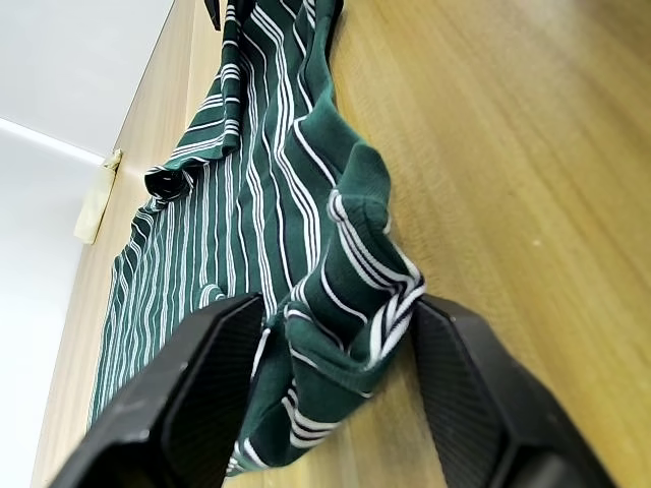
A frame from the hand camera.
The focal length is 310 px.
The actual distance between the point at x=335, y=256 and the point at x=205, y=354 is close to 4.5 cm.
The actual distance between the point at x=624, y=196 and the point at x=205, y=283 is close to 21.0 cm.
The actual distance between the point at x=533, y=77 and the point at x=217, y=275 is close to 18.4 cm.
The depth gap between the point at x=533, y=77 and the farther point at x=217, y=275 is 10.7 cm.
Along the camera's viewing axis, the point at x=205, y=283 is 21.1 cm out.
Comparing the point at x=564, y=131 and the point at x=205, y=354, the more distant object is the point at x=564, y=131.
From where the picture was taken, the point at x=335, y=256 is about 9.2 cm away.
